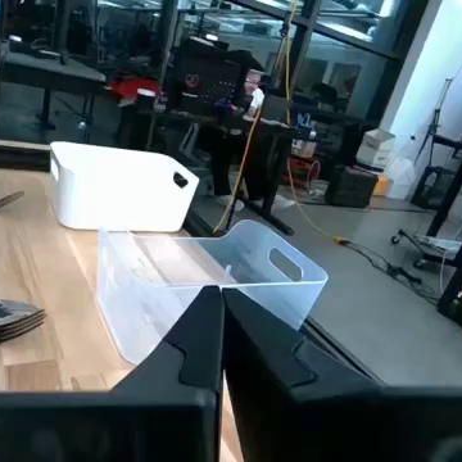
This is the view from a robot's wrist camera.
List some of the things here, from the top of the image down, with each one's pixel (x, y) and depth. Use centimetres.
black monitor: [203, 75], 239.4 cm
white box: [376, 145], 505.1 cm
white plastic bin: [96, 188], 52.5 cm
white plastic bin: [167, 312], 32.8 cm

